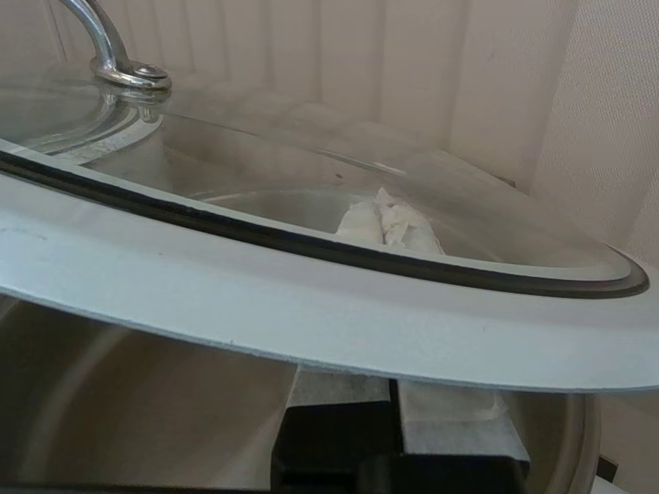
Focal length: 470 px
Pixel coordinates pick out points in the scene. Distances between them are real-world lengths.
For the log: distance between the spot at pixel (59, 411) and the spot at pixel (26, 329)?
roughly 0.055 metres
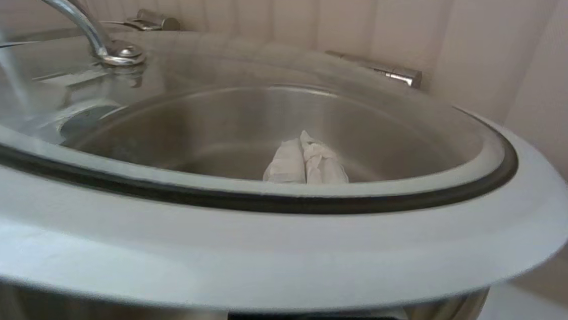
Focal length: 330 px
For the log: distance between the spot at pixel (306, 42) and the spot at pixel (331, 10)?
roughly 0.056 metres
